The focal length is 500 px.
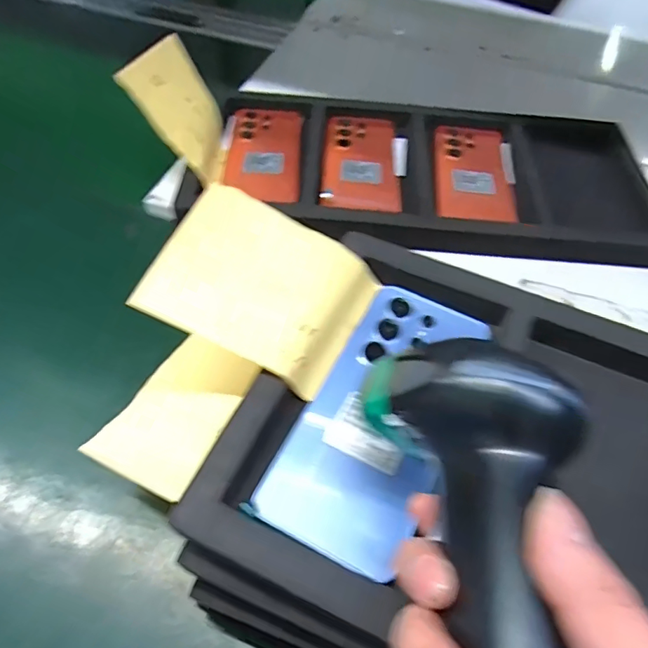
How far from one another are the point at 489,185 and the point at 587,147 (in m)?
0.144

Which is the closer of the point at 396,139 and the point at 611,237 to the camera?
the point at 611,237

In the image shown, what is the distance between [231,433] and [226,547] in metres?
0.054

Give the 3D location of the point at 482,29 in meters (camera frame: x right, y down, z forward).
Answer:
(0.256, -0.476, 0.804)

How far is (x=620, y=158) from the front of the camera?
1.878 feet

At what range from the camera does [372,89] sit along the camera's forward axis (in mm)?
704

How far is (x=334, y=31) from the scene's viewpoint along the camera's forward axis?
78.6 cm

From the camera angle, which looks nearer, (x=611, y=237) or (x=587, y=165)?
(x=611, y=237)

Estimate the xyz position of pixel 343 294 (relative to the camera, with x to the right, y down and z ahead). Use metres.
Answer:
(0.012, -0.019, 0.316)

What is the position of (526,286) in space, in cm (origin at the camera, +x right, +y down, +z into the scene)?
(19.2, -3.6, 47.3)

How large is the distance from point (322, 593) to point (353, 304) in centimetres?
16.6

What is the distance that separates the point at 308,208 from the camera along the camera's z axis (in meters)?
0.487

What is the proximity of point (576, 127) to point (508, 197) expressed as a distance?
156 mm

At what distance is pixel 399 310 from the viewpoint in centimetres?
32.4

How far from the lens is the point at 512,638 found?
13.5 cm

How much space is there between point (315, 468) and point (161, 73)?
0.420 m

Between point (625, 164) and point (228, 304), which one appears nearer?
point (228, 304)

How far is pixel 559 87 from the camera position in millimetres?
766

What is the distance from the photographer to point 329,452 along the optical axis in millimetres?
267

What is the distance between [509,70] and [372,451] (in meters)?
0.719

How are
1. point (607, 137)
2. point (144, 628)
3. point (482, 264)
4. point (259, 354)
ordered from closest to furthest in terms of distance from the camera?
1. point (259, 354)
2. point (144, 628)
3. point (482, 264)
4. point (607, 137)

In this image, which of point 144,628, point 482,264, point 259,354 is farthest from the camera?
point 482,264

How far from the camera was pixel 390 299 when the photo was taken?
0.326 m
